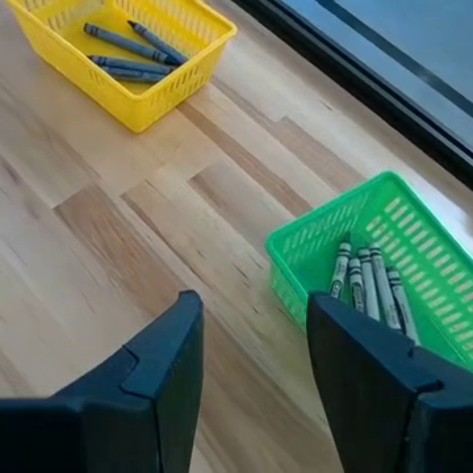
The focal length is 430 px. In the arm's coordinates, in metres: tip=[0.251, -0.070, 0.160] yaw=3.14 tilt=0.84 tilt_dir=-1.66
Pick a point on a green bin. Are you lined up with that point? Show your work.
Green bin: pixel (410, 263)
Going straight down, the gripper lands at: (211, 395)
Gap right in the picture ≈ 0.139 m
Gap up in the picture ≈ 0.088 m
Picture right, in the arm's axes = (cos(yaw), sin(yaw)) = (cos(3.14), sin(3.14)) = (-1.000, 0.002)
Picture up, in the arm's axes = (-sin(yaw), cos(yaw)) = (-0.002, -1.000)
Move = gap right * picture right + gap up * picture up = 0.139 * (-1.000, 0.002) + 0.088 * (-0.002, -1.000) = (-0.139, -0.088) m
New position = tip + move = (0.251, -0.070) + (-0.139, -0.088) = (0.112, -0.158) m
Distance to move = sqrt((-0.139)^2 + (-0.088)^2) = 0.165 m
Lined up (within 0.02 m)? 0.165 >= 0.02, so no
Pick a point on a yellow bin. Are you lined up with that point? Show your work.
Yellow bin: pixel (126, 53)
Going straight down, the gripper lands at: (211, 395)
Gap right in the picture ≈ -0.080 m
Gap up in the picture ≈ 0.286 m
Picture right, in the arm's axes = (cos(yaw), sin(yaw)) = (cos(3.14), sin(3.14)) = (-1.000, 0.002)
Picture up, in the arm's axes = (-sin(yaw), cos(yaw)) = (-0.002, -1.000)
Move = gap right * picture right + gap up * picture up = -0.080 * (-1.000, 0.002) + 0.286 * (-0.002, -1.000) = (0.079, -0.286) m
New position = tip + move = (0.251, -0.070) + (0.079, -0.286) = (0.330, -0.356) m
Distance to move = sqrt(0.079^2 + (-0.286)^2) = 0.297 m
Lined up (within 0.02 m)? 0.297 >= 0.02, so no
